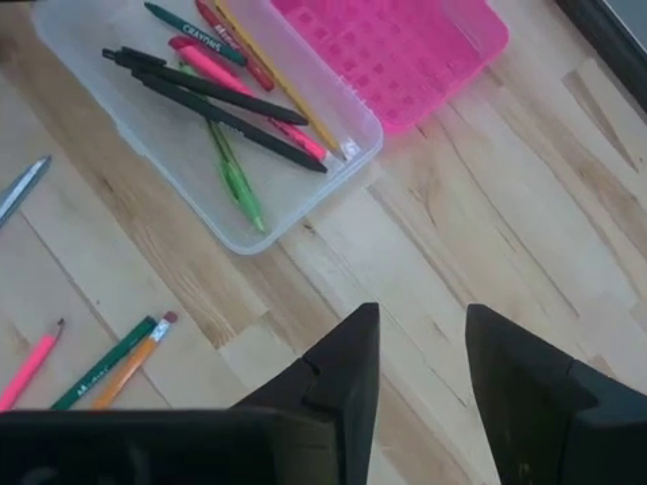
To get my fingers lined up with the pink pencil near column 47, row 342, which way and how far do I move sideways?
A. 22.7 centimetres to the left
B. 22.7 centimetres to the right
A
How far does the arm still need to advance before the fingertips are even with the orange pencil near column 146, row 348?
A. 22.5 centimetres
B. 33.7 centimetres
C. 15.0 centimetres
C
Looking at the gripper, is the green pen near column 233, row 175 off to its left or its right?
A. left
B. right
A
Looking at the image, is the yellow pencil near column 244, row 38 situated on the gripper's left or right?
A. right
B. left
B
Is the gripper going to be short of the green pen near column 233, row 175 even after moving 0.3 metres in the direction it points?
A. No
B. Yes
A
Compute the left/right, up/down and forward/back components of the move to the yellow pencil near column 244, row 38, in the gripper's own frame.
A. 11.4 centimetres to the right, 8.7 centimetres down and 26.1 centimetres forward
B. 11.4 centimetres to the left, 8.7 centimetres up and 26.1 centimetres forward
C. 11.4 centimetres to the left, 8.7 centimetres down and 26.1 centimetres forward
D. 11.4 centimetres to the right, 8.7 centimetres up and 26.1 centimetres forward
B
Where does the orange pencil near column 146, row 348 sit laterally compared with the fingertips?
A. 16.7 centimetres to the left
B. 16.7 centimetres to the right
A
